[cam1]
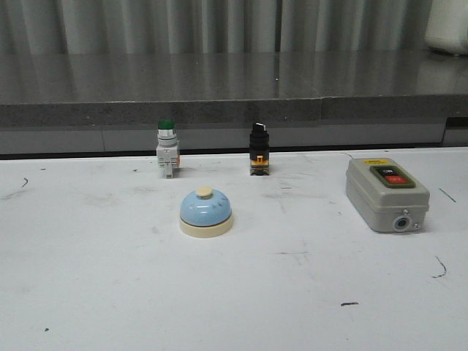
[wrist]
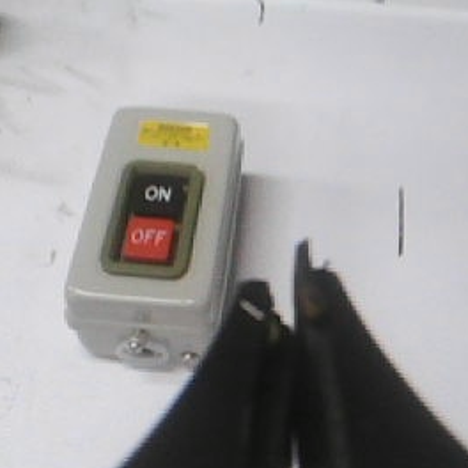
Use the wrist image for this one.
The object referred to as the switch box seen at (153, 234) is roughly 105 mm long.
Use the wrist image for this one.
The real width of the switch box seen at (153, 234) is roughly 59 mm.
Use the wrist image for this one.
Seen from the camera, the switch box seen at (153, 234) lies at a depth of 332 mm.
